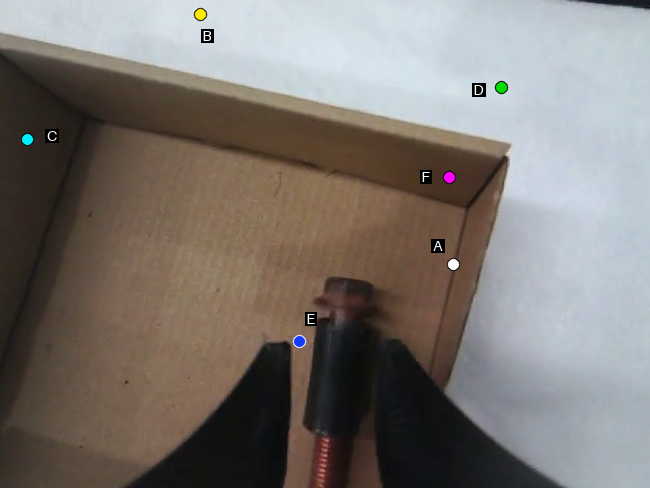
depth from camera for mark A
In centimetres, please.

18.4 centimeters

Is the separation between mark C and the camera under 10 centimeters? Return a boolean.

false

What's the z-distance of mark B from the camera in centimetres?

20.9 centimeters

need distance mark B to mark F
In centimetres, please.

13.0 centimeters

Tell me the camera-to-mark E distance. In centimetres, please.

18.5 centimeters

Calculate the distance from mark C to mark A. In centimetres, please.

15.0 centimeters

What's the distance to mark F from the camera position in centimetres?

15.6 centimeters

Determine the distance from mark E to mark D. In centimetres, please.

12.3 centimeters

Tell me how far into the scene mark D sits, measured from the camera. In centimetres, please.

19.2 centimeters

